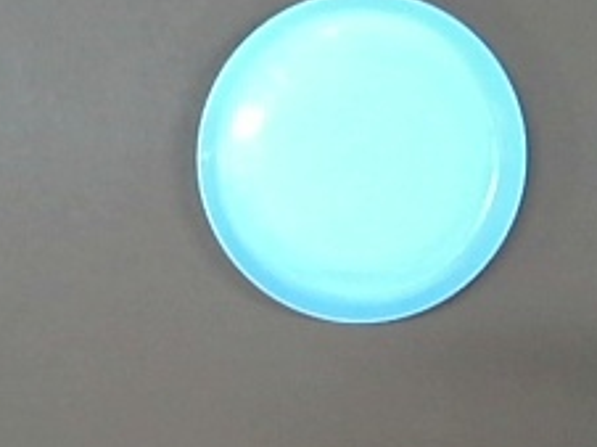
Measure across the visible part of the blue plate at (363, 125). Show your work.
Actual size: about 18.5 cm
Opposite edges: (199, 157), (524, 157)
Size in pixels = 524 - 199 = 325 px
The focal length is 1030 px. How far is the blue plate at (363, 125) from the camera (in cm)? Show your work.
Depth = focal length * actual size / size in pixels = 1030 * 18.5 / 325 = 58.6 cm
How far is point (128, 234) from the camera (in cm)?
60.4
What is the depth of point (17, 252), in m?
0.606
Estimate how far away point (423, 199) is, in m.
0.593
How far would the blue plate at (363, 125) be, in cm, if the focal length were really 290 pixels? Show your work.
Depth = focal length * actual size / size in pixels = 290 * 18.5 / 325 = 16.5 cm
